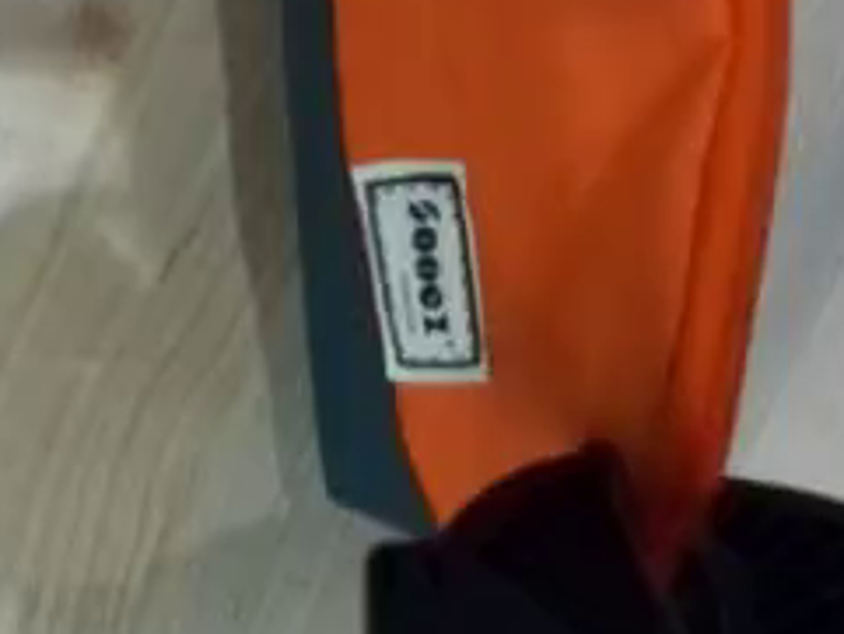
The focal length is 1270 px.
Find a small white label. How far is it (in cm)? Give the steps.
Position in the image: (411, 197)
Edge pixels: (407, 162), (437, 381)
Apparent span = sqrt((437 - 407)**2 + (381 - 162)**2) = 221 px
Real span ~ 3.6 cm
Depth = focal length * real span / apparent span = 1270 * 3.6 / 221 = 20.7 cm
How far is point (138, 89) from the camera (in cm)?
24.2
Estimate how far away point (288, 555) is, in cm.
26.9
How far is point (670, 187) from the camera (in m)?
0.179
